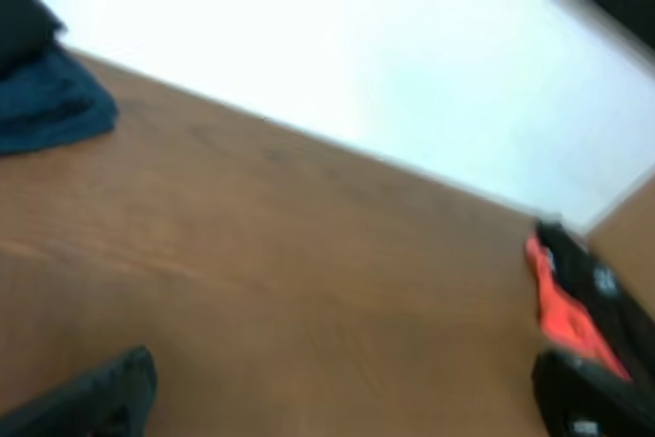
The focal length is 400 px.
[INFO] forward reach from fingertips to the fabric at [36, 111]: 12 inches
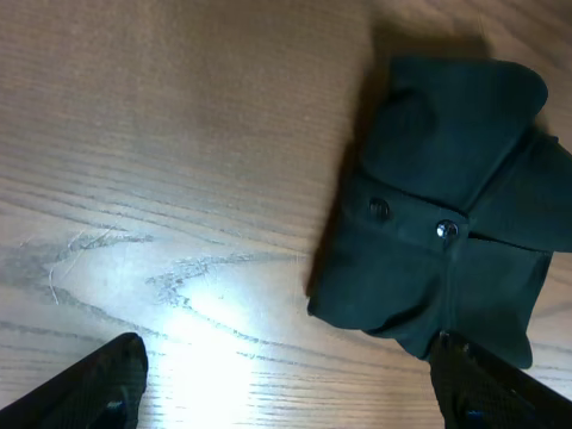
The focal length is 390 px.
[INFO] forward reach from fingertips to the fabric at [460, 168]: 6 inches
